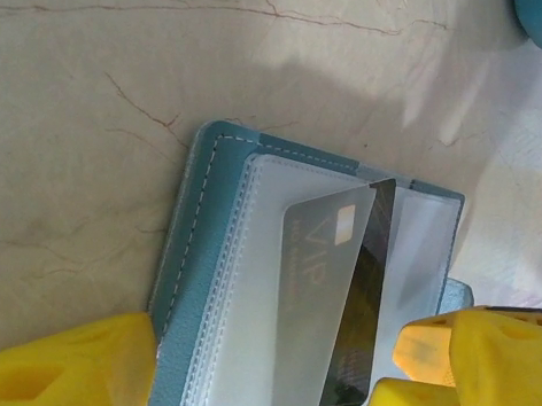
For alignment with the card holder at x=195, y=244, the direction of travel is left.
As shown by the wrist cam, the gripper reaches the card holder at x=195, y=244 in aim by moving up.
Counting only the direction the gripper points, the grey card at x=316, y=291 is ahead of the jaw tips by 3 centimeters.
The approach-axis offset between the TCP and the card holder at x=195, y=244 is 1 centimeter.
